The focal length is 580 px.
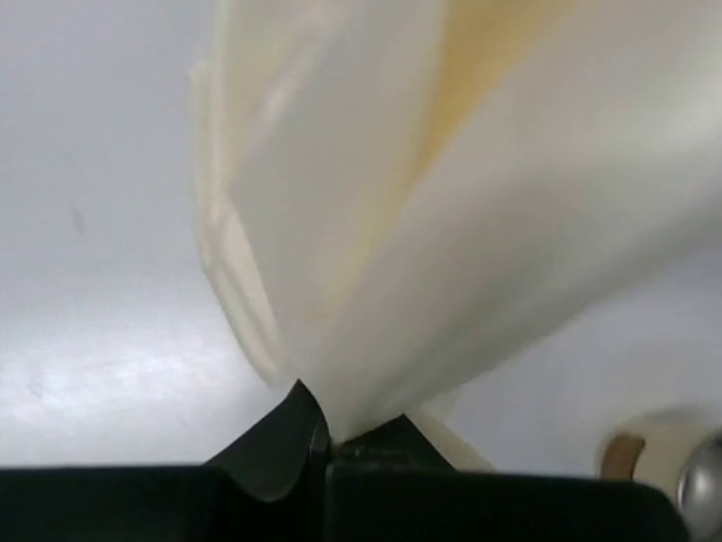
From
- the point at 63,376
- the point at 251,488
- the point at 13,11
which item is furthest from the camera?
the point at 13,11

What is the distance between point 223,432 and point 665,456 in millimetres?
239

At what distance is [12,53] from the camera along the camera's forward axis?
32.8 centimetres

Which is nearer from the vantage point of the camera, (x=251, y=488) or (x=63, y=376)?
(x=251, y=488)

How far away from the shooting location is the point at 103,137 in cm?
32.7

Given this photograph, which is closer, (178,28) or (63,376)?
(63,376)

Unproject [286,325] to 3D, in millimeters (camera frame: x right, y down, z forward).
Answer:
(-41, 30, 320)

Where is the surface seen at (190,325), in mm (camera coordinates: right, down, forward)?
(-94, 30, 318)

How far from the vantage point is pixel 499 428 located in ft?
1.101

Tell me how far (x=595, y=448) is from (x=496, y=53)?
248 mm

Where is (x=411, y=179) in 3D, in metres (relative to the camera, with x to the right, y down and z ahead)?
(0.029, -0.052, 0.336)

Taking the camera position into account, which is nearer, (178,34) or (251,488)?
(251,488)

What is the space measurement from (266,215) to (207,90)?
0.264 ft

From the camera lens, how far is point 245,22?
345 mm

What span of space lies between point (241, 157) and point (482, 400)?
0.198 m

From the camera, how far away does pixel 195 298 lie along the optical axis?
320 millimetres

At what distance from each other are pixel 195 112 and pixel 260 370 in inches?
5.97

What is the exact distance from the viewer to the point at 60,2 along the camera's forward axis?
1.095ft

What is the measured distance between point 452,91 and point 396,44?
4.3 centimetres

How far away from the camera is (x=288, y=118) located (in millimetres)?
335

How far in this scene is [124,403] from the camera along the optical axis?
0.308 m

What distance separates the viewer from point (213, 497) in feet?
0.131

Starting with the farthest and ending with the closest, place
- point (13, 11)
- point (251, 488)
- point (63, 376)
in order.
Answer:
point (13, 11) > point (63, 376) > point (251, 488)
